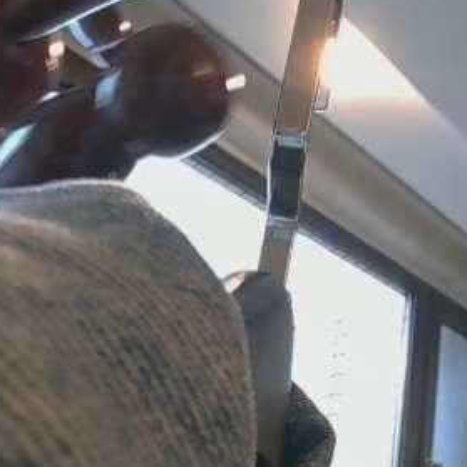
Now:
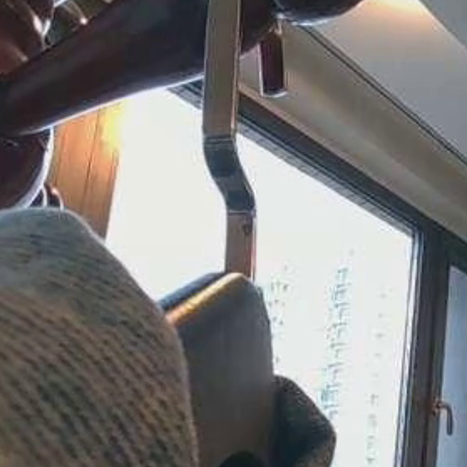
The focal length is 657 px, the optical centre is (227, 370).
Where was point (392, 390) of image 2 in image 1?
[383, 449]
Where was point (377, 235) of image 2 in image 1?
[370, 292]
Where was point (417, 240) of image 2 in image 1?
[409, 300]
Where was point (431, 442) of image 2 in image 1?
out of view
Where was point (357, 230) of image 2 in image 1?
[350, 290]
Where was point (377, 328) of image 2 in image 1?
[368, 387]
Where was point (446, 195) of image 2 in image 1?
[437, 257]
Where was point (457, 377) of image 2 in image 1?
[449, 436]
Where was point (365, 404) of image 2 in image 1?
[356, 462]
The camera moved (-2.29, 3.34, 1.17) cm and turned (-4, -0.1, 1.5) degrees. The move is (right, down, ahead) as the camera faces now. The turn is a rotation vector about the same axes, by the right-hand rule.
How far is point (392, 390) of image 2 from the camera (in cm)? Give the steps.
Same point in image 1: (383, 449)
Lens distortion: small
With the camera's turn undone = (383, 449) rotated by (4, 0.1, -1.5) degrees = (385, 399)
Parallax in y = 399 - 390 = 9 px, too small to triangulate
Depth: about 234.8 cm
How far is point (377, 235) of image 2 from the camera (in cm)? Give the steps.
Same point in image 1: (370, 292)
Lens distortion: small
With the camera's turn undone = (370, 292) rotated by (4, 0.1, -1.5) degrees = (370, 241)
Parallax in x = 370 - 377 = -7 px, too small to triangulate
Depth: about 233.3 cm
